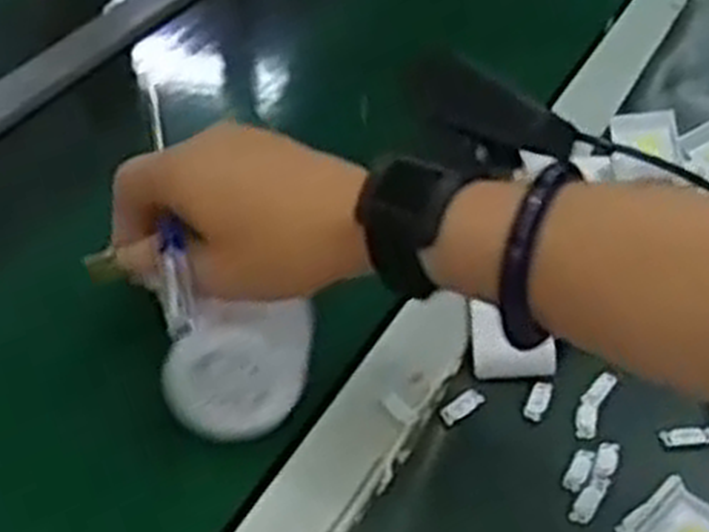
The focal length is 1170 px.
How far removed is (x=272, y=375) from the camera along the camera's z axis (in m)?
0.515

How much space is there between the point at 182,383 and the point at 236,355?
0.027 m

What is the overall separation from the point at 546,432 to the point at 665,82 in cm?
31.0

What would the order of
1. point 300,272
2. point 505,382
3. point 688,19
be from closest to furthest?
point 300,272
point 505,382
point 688,19

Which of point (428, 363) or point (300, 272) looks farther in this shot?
point (428, 363)

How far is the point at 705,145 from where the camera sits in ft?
2.216

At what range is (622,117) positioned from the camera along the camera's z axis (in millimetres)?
709

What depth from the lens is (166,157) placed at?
47.8 cm

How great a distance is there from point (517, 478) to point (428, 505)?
4.3 cm

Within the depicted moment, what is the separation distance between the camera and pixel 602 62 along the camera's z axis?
0.776m

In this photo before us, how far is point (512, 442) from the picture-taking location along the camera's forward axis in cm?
53.1

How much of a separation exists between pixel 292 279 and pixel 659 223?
0.494ft

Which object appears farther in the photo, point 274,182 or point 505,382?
point 505,382

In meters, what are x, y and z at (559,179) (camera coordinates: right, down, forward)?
(0.074, -0.032, 0.420)

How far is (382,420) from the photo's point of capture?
53.3 centimetres

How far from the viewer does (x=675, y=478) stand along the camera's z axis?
493 mm

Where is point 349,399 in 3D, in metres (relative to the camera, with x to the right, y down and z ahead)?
(-0.002, 0.061, 0.546)

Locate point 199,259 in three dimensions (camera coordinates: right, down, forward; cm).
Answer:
(-6.1, -0.3, 46.7)

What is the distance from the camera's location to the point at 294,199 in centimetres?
45.2

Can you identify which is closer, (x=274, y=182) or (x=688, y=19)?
(x=274, y=182)

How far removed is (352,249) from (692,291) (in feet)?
0.439

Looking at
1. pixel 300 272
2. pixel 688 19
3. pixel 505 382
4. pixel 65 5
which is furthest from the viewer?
pixel 65 5
